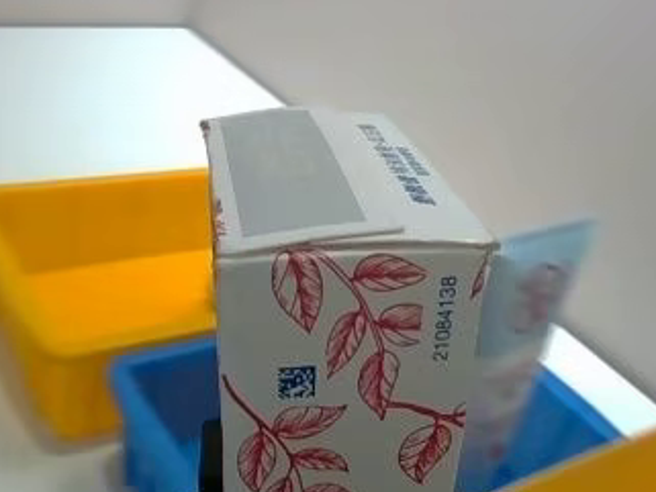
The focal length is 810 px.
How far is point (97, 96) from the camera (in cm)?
81.6
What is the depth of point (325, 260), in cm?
10.4
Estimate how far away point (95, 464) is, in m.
0.444
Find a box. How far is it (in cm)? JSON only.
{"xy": [352, 258], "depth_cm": 10.4}
